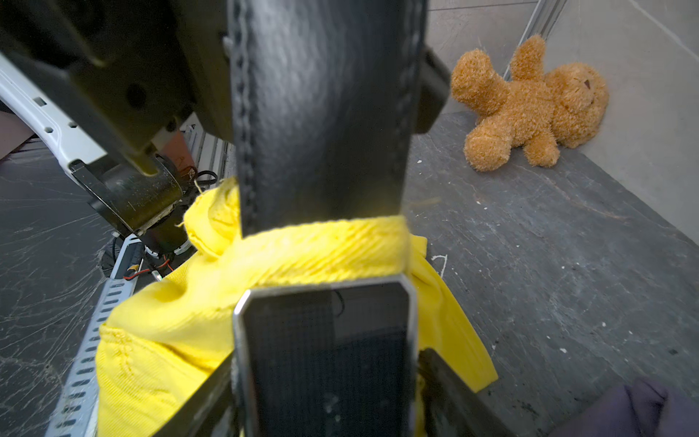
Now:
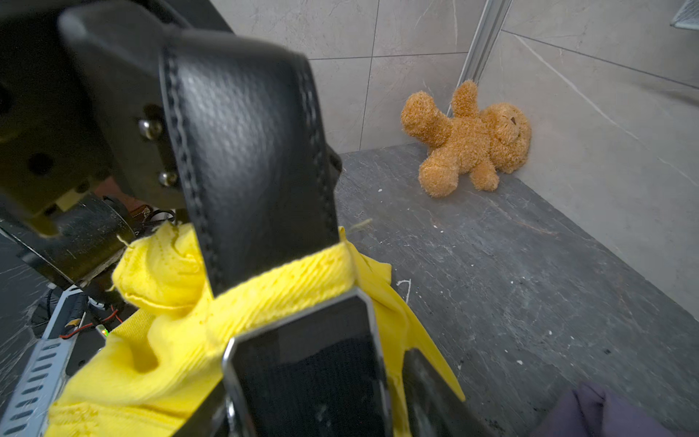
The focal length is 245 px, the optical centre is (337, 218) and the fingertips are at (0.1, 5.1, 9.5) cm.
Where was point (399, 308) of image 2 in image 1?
[433, 282]
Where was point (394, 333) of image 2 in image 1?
[427, 305]
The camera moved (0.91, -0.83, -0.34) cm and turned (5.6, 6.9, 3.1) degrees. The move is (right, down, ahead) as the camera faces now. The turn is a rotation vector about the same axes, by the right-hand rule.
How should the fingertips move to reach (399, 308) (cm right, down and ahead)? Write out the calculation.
Match in image 1: (433, 282)
Lens distortion: small
Without the rotation = (433, 282) rotated by (-5.6, -6.9, -3.1) degrees = (406, 301)
Parallax in x = 406 - 399 = 7 px, too small to triangulate
Depth ≈ 29.3 cm
Right of the camera ≈ 7.5 cm
Down from the camera ≈ 10.1 cm
Offset = (right, down, depth) - fingertips = (7.5, 10.1, 29.3) - (0.1, 5.1, 9.5) = (7.4, 5.0, 19.8) cm
Between the fingers? no
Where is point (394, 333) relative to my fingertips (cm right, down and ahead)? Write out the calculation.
Match in image 1: (427, 305)
Lens distortion: small
Without the rotation = (427, 305) rotated by (-5.6, -6.9, -3.1) degrees = (403, 325)
Parallax in x = 403 - 394 = 9 px, too small to triangulate
Depth ≈ 28.1 cm
Right of the camera ≈ 6.6 cm
Down from the camera ≈ 12.2 cm
Offset = (right, down, depth) - fingertips = (6.6, 12.2, 28.1) - (0.1, 5.1, 9.5) = (6.5, 7.1, 18.6) cm
Between the fingers? no
